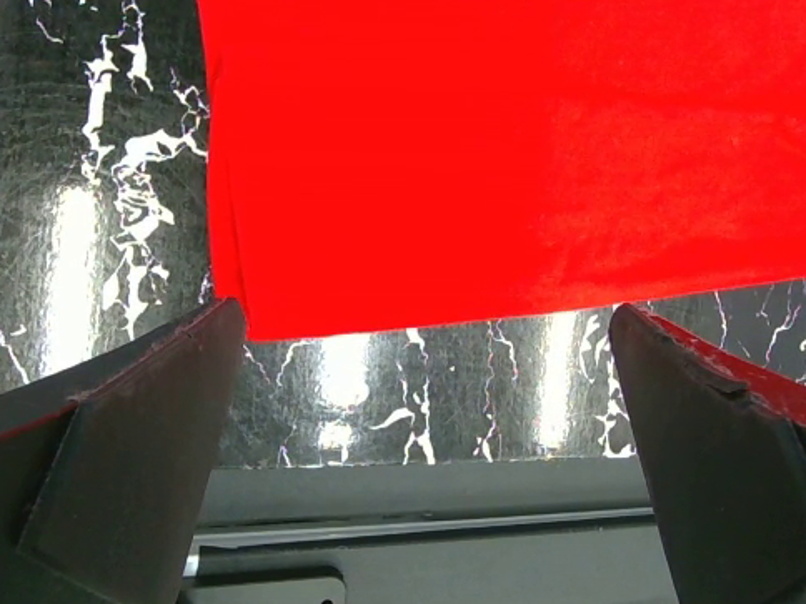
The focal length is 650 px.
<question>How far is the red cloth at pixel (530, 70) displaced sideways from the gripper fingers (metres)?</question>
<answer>0.052 right</answer>
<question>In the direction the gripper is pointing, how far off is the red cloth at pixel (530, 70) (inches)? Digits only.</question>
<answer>8.4</answer>
